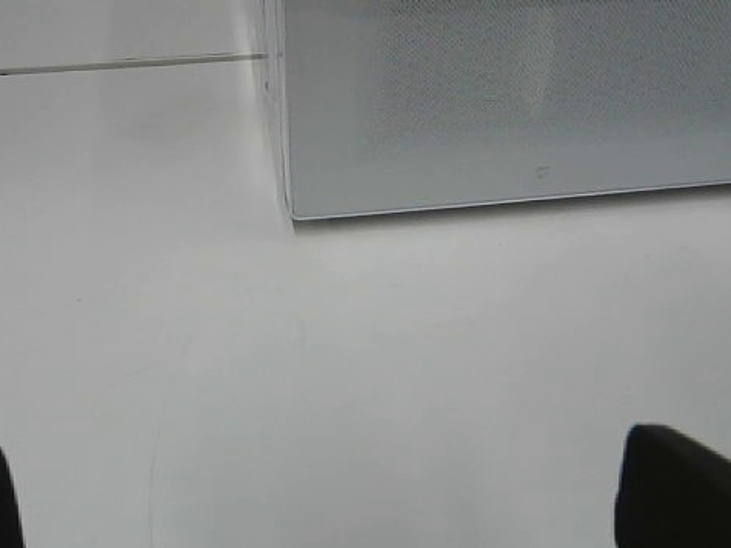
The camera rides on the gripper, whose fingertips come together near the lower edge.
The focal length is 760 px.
The white box-shaped microwave oven appears at a camera distance of 19 inches.
In my own camera frame, to point at the white box-shaped microwave oven I have to go up.
